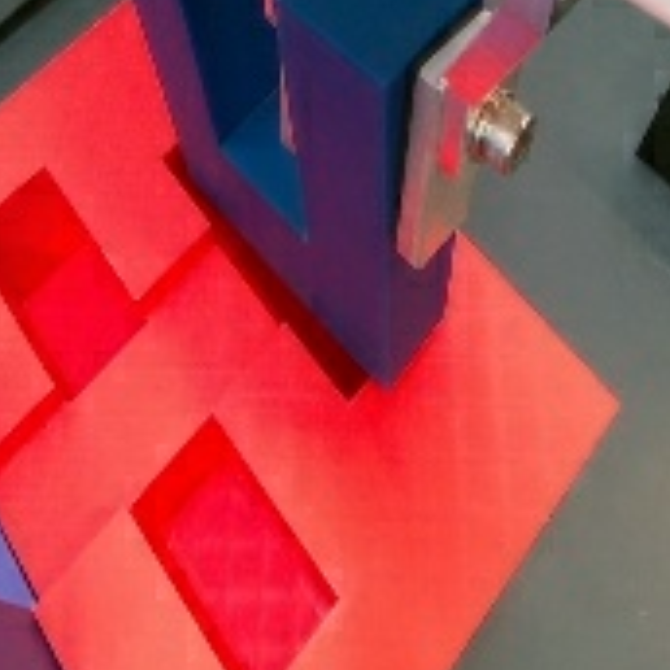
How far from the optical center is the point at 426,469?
19.4 cm

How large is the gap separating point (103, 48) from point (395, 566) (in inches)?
7.60

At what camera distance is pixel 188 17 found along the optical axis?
154mm

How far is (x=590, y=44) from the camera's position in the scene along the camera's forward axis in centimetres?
31.8

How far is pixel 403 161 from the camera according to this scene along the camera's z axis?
0.409 feet

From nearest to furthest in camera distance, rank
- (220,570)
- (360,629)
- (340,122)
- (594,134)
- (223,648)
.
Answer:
(340,122) < (360,629) < (223,648) < (220,570) < (594,134)

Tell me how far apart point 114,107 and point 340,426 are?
0.134 meters

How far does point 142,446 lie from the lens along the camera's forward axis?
208 millimetres

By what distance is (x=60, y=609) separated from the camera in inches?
7.20

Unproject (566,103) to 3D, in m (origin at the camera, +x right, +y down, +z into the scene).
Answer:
(0.118, -0.089, 0.305)

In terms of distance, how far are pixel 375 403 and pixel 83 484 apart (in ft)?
0.326

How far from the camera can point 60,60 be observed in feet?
0.810

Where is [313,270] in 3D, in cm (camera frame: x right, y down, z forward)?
(-0.6, -1.4, 17.9)

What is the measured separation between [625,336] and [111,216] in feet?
0.709

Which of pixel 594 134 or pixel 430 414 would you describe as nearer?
pixel 430 414

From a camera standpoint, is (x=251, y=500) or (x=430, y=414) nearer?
(x=430, y=414)

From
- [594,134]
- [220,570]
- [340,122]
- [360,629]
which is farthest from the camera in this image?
[594,134]

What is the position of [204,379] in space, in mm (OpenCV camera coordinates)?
(-46, 12, 215)

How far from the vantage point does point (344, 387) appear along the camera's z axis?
0.210 metres

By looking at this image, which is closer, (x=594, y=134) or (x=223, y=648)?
(x=223, y=648)

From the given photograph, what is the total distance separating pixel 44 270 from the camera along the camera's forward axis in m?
0.258

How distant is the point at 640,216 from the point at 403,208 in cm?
20.2

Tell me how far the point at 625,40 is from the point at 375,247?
250 mm
